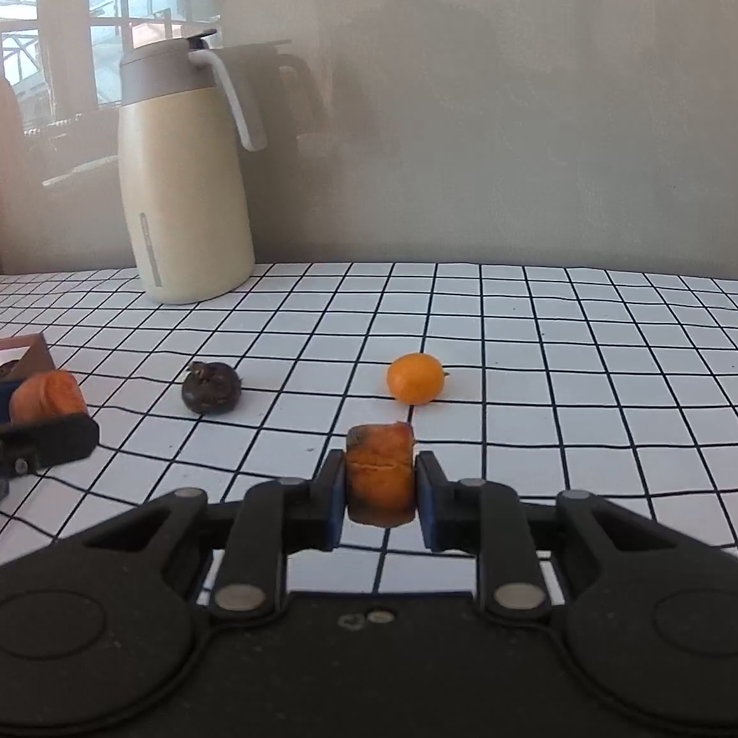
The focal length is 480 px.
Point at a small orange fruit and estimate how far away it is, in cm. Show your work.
Location: (416, 378)
Endpoints: (389, 388), (443, 370)
Span in pixels = sqrt((443 - 389)^2 + (388 - 370)^2) = 57 px
True span: about 3.6 cm
Depth = focal length * true span / span in pixels = 480 * 3.6 / 57 = 30.3 cm
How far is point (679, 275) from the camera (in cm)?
46.0
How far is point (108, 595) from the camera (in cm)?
5.1
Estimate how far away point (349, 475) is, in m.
0.125
